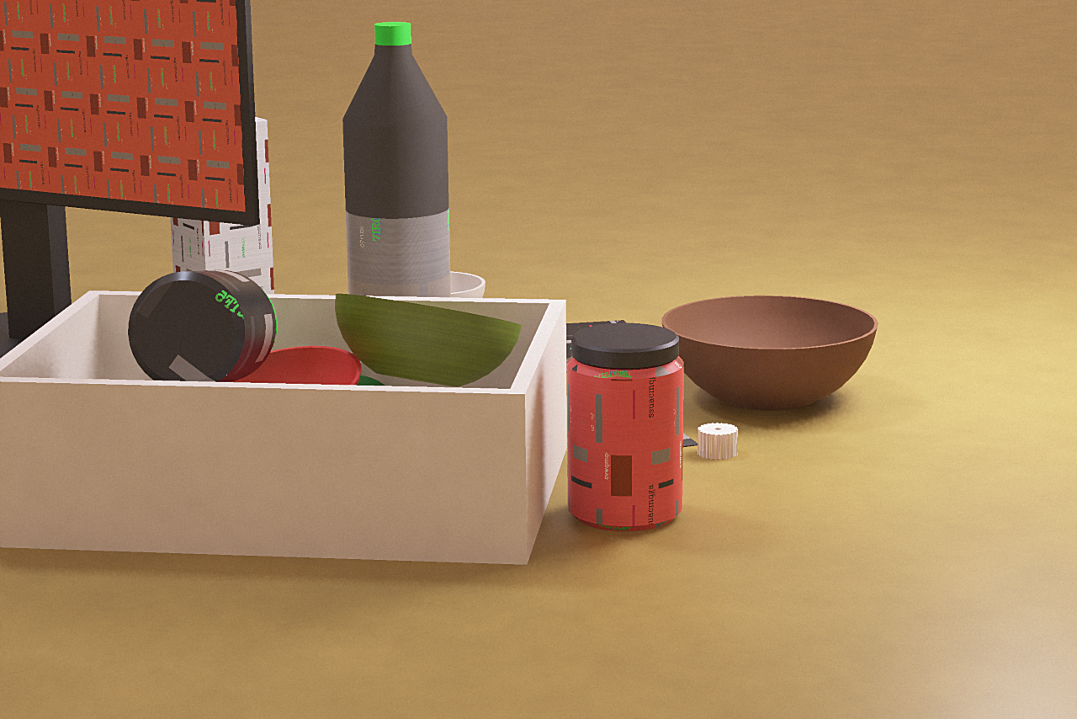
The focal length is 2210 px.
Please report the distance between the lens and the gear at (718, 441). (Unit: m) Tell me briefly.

Depth: 1.71m.

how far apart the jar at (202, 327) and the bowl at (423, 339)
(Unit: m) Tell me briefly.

~0.16m

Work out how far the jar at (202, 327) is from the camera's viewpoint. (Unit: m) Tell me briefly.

Roughly 1.53m.

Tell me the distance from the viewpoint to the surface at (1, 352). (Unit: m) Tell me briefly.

About 2.00m.

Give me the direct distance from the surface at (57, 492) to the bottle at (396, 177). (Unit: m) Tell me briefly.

Roughly 0.45m.

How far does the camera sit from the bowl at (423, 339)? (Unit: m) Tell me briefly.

Looks like 1.58m.

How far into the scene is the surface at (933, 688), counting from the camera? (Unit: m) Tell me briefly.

The camera is 1.29m from the surface at (933, 688).

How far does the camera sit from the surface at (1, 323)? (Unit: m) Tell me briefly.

I'd estimate 2.10m.

